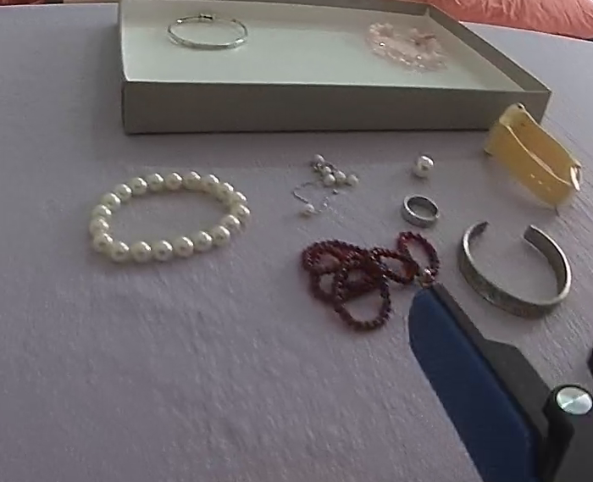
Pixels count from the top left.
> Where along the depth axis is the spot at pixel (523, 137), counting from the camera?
35.6 cm
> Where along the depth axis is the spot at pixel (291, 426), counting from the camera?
18.2 cm
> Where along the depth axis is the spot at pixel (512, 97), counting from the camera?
36.1 cm
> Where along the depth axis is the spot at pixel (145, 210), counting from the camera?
24.9 cm
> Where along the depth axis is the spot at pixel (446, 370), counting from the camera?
10.3 cm
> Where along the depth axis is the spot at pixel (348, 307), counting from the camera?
22.9 cm
